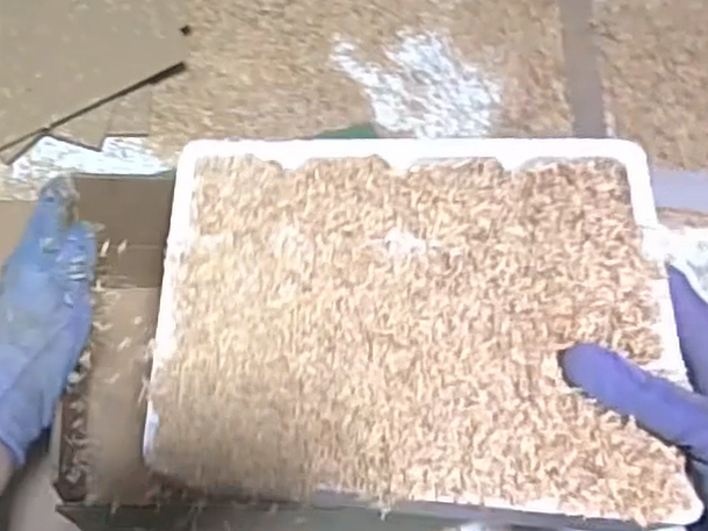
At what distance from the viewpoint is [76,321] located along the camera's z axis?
40.5cm

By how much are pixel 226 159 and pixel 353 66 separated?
38.8 cm

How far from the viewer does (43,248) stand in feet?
1.379

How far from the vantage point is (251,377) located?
0.382 meters

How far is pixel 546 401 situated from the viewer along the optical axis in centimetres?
38.0

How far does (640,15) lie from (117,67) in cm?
48.0

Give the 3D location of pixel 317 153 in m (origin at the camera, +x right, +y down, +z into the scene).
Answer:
(-0.023, -0.063, 0.443)

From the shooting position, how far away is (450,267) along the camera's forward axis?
16.00 inches

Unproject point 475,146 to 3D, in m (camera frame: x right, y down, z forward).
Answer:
(0.062, -0.066, 0.450)

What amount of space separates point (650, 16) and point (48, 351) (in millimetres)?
633

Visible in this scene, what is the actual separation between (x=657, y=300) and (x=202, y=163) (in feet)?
0.765

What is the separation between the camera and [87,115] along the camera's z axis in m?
0.694

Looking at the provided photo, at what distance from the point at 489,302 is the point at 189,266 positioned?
148 mm

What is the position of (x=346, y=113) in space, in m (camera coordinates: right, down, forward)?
(-0.012, -0.148, 0.761)

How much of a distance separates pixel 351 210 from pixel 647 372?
0.497 feet

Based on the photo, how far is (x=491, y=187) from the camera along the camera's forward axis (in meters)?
0.428

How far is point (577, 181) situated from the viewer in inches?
16.93

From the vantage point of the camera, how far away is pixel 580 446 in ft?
1.230
